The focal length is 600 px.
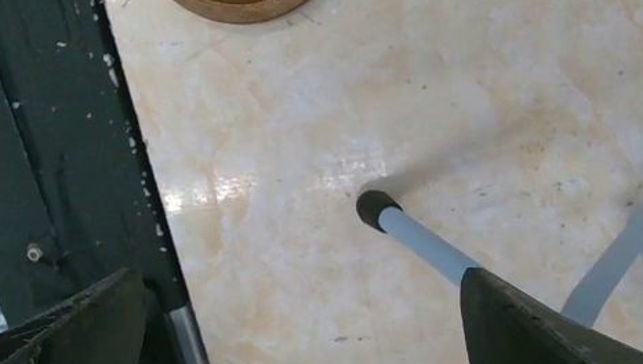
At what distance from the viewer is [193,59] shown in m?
0.319

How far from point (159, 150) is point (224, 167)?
37mm

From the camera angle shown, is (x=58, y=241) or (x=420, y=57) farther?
(x=58, y=241)

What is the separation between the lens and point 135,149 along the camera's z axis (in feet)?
1.089

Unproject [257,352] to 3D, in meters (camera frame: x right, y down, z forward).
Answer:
(-0.040, 0.106, 0.369)

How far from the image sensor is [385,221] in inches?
12.09

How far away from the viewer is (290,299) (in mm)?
357

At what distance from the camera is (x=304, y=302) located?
0.358 m

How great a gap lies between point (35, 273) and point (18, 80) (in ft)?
0.371

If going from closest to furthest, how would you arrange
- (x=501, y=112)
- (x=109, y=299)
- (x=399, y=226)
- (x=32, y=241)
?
(x=109, y=299) → (x=399, y=226) → (x=501, y=112) → (x=32, y=241)

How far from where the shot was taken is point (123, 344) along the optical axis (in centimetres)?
12.9

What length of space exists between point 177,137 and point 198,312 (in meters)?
0.109

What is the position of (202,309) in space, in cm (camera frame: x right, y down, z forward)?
(-7.3, 7.8, 36.2)

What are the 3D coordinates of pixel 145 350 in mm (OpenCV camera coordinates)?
(-108, 103, 360)

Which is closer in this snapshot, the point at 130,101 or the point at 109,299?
the point at 109,299

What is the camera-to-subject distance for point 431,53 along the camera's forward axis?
1.024ft

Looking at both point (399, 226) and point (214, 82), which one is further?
point (214, 82)

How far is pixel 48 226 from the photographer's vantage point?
0.342 m

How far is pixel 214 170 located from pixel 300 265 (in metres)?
0.075

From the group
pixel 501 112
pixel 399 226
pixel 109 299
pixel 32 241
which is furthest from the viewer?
pixel 32 241

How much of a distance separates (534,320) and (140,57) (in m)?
0.268

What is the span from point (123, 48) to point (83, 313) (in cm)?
23.8

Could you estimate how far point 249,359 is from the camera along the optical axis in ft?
1.217
